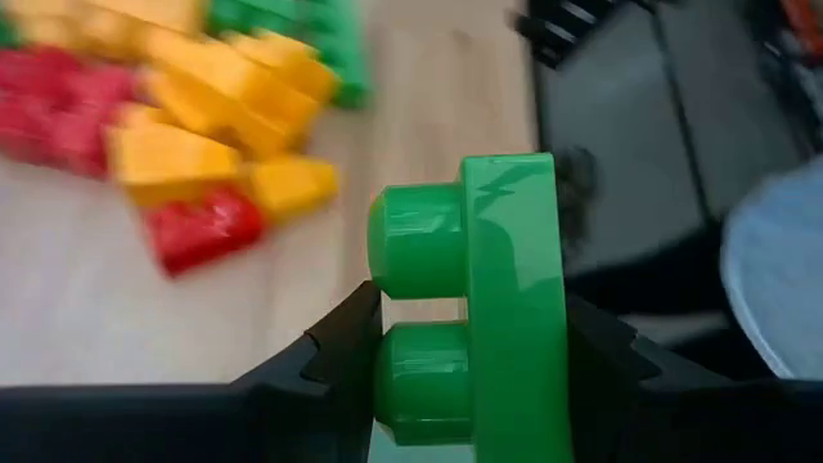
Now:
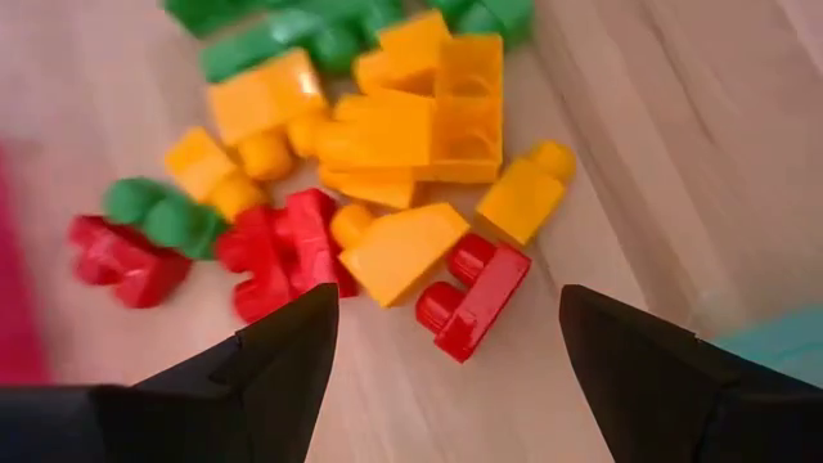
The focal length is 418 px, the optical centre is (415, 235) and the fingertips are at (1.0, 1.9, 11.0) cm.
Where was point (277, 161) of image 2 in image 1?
[117, 37]
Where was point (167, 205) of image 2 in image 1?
out of view
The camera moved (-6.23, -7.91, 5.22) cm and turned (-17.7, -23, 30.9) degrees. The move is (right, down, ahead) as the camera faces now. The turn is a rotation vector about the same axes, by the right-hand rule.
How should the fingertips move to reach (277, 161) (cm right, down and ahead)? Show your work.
In image 1: (117, 37)
Lens distortion: small
Without the rotation = (117, 37) rotated by (17.7, 23, -30.9) degrees = (214, 61)
Parallax in y = 61 - 161 = -100 px
Pixels from centre = 61 - 235 = -174 px
Depth = (focal length * move down - pixels from centre * move ahead) / parallax = (418 * (-7.91) - (-174) * 5.22) / (-100) = (-3306.38 - (-908.28)) / (-100) = -2398.1 / (-100) = 24.0 cm
Right of the camera = (x - centre x) * depth / focal length = (277 - 415) * 24.0 / 418 = -7.9 cm
Down from the camera = (y - centre y) * depth / focal length = (161 - 235) * 24.0 / 418 = -4.2 cm
Offset = (right, down, depth) - fingertips = (-7.9, -4.2, 24.0) - (1.0, 1.9, 11.0) = (-8.9, -6.1, 13.0) cm
Is that point where the fingertips would close? no
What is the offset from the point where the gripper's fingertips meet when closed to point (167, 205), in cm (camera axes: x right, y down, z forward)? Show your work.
In image 1: out of view, so can't triangulate
Estimated depth ~ 23.5 cm
Right of the camera = (x - centre x) * depth / focal length = (167 - 415) * 23.5 / 418 = -13.9 cm
Down from the camera = (y - centre y) * depth / focal length = (205 - 235) * 23.5 / 418 = -1.7 cm
Offset = (right, down, depth) - fingertips = (-13.9, -1.7, 23.5) - (1.0, 1.9, 11.0) = (-14.9, -3.6, 12.5) cm
Is that point where the fingertips would close? no
